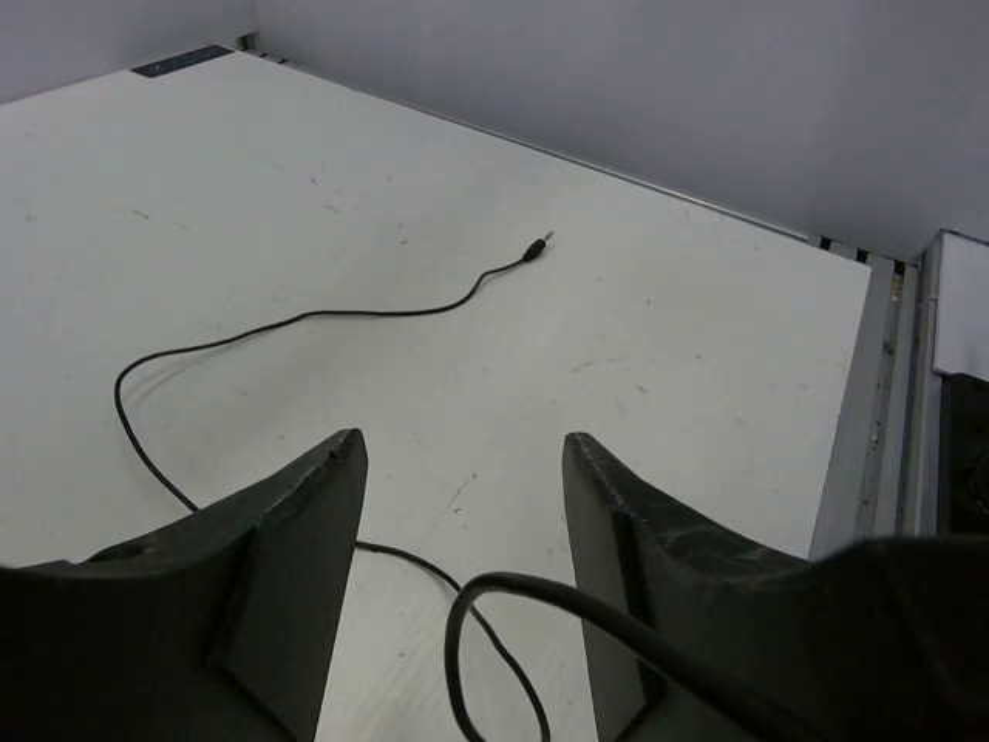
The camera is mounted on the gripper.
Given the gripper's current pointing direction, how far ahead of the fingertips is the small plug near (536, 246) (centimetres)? 25.9cm.
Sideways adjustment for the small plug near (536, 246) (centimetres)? 4.1cm to the right.
